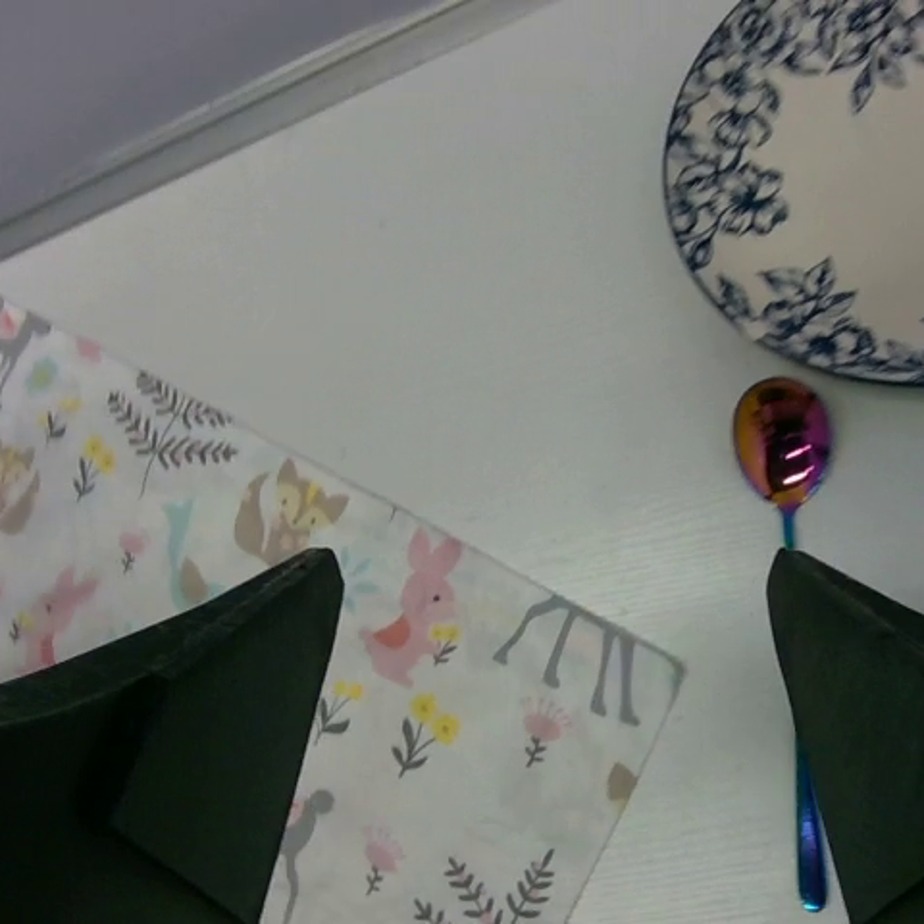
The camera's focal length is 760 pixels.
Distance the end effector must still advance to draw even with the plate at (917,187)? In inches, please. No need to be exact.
9 inches
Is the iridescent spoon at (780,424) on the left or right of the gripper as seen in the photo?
right
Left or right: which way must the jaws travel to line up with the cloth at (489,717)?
left
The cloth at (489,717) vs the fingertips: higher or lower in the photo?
lower
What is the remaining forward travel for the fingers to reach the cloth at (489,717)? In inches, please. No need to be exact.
2 inches
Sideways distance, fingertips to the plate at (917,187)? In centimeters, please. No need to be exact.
16 centimeters to the right
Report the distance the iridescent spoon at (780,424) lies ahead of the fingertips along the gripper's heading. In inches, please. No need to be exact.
5 inches
